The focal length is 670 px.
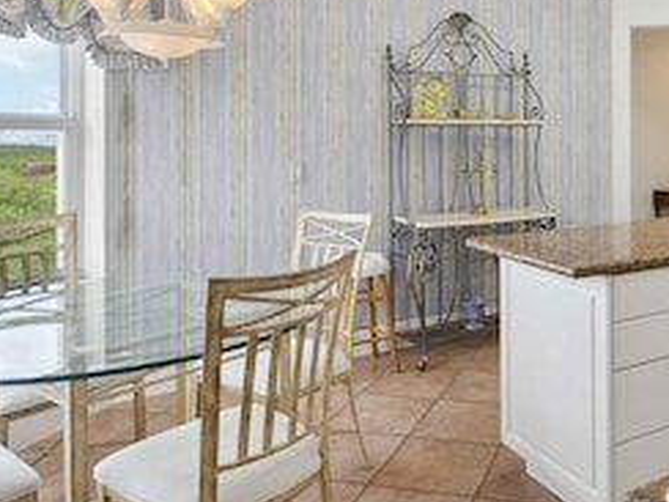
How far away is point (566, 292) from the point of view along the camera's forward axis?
211 cm

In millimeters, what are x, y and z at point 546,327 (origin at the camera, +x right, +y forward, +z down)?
(730, 2232, 258)

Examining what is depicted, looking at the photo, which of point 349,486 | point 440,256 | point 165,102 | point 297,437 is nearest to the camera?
point 297,437

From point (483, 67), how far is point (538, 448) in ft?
8.53

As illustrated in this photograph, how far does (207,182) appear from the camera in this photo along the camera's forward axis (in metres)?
3.63

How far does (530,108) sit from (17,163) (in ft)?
9.23

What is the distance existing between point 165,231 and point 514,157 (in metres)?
2.12

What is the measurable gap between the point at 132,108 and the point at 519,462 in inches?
92.4

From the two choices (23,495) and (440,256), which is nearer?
(23,495)

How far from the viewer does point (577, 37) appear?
4247 millimetres

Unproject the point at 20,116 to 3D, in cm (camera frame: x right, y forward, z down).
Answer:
(-125, 325, -61)

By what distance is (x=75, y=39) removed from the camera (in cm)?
312

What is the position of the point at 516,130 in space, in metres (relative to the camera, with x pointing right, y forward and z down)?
(1.22, 4.25, -0.80)

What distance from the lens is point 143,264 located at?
3555 millimetres

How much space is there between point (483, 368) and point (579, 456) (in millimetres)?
1465

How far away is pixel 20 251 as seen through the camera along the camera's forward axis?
289 cm

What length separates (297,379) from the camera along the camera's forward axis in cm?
184

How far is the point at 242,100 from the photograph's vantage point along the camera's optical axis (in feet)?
11.9

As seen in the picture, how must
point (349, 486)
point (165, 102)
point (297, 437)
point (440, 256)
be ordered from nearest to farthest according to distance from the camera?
1. point (297, 437)
2. point (349, 486)
3. point (165, 102)
4. point (440, 256)

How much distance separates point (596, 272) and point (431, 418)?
1429mm

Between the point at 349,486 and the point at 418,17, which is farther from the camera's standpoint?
the point at 418,17

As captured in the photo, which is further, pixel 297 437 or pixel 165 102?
pixel 165 102

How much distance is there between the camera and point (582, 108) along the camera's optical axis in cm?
435
